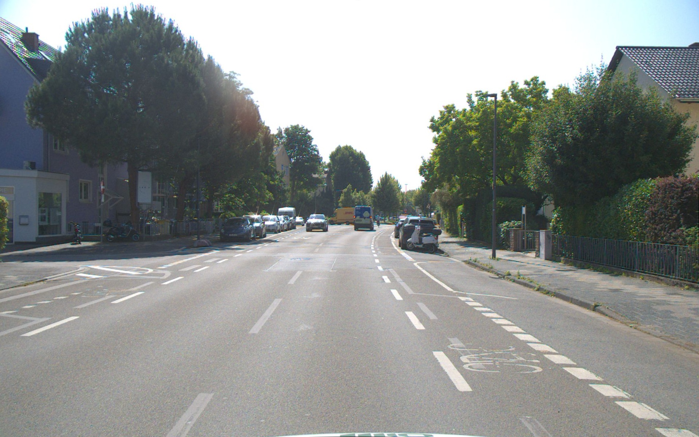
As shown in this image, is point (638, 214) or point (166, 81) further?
point (166, 81)

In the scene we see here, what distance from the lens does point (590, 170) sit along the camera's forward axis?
19.2 meters

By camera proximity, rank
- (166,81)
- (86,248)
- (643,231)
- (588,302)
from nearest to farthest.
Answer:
(588,302) → (643,231) → (86,248) → (166,81)

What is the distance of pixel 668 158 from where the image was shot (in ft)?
61.2

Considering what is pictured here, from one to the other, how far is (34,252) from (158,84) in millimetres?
10338

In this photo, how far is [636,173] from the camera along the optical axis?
60.8ft

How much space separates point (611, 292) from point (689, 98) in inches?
727

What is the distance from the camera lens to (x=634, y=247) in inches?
616

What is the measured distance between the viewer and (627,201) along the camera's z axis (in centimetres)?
1653

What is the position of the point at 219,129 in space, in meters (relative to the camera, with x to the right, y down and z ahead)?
(-8.27, -4.96, 35.76)

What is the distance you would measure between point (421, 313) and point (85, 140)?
79.7ft

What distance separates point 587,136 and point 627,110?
140 cm

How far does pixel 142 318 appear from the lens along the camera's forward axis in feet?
27.6

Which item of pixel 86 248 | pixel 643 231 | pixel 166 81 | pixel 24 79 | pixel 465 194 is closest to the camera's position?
pixel 643 231

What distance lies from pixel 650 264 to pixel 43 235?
93.1ft

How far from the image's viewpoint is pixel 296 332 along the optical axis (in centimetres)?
751

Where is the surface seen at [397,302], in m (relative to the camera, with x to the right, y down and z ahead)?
(0.74, 1.47, 10.39)

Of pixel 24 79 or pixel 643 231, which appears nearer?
pixel 643 231

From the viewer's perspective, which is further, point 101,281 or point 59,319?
point 101,281

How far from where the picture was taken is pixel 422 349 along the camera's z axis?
21.9 feet

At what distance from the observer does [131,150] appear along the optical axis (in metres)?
30.1

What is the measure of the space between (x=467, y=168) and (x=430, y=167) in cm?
695

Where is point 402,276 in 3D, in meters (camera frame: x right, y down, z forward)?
(1.19, 1.50, 14.95)
